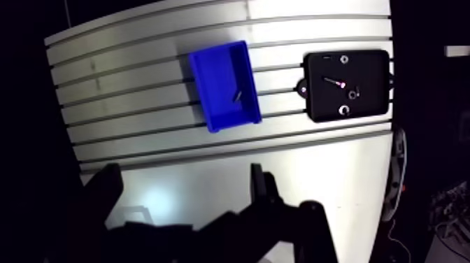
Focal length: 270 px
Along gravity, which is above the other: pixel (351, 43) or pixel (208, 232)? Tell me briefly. It's pixel (208, 232).
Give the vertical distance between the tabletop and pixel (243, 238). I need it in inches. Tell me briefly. It's 18.4 inches up.
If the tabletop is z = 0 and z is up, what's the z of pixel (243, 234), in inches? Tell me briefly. Its height is 18.4 inches.
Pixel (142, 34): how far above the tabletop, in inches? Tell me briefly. It's 0.0 inches up.
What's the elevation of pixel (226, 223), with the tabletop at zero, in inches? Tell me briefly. It's 18.2 inches up.
